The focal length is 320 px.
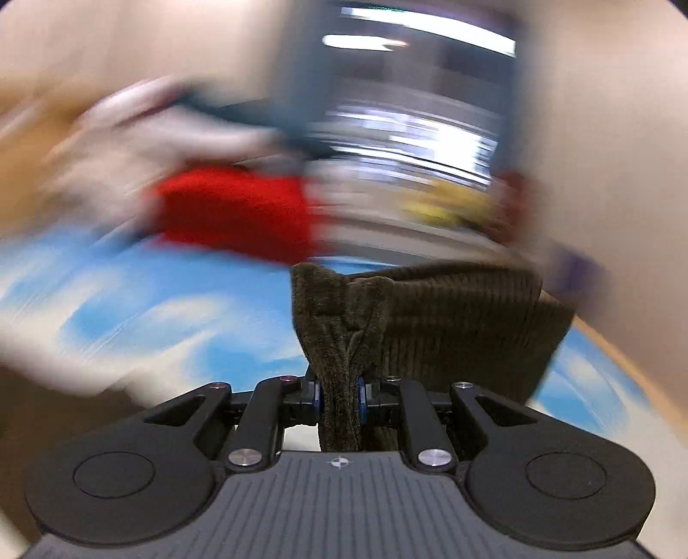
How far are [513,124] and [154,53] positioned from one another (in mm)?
2269

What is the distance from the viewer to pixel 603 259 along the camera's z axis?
106.3cm

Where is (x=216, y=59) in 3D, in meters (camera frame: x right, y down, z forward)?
(-0.672, -1.233, 1.289)

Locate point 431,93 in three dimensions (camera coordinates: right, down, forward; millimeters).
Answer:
(633, -1394, 1896)

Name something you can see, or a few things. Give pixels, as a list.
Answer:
- brown corduroy pants [452, 327]

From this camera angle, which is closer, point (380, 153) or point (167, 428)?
point (167, 428)

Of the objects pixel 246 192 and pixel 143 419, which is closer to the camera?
pixel 143 419

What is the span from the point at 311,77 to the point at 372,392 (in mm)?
2078

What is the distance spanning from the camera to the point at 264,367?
473 mm

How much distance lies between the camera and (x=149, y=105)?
90.1cm

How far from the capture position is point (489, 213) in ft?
4.82

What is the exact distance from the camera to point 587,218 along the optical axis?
3.813ft

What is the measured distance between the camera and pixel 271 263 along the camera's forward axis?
974 mm

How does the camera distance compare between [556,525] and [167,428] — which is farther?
[167,428]

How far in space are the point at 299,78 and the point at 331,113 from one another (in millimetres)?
405

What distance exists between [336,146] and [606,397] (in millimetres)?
1066

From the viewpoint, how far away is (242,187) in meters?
0.87

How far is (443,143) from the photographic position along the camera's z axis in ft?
6.58
